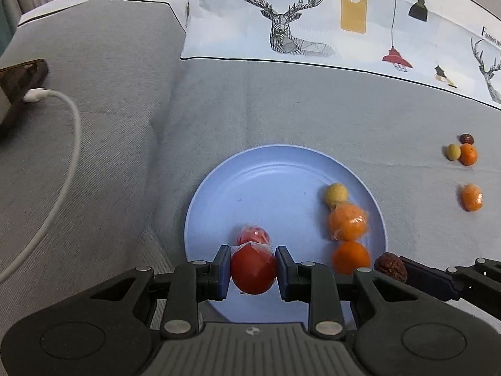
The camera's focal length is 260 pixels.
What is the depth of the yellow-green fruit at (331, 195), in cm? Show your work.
Actual size ≈ 2.7 cm
Edge pixels: (324, 200), (346, 188)
Size in pixels = √((346 - 324)² + (200 - 188)²) = 25 px
Depth = focal length · actual size / size in pixels = 260 · 2.7 / 25 = 28.1 cm
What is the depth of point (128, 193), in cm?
18.0
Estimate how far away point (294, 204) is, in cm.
27.1
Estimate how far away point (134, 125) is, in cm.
19.0
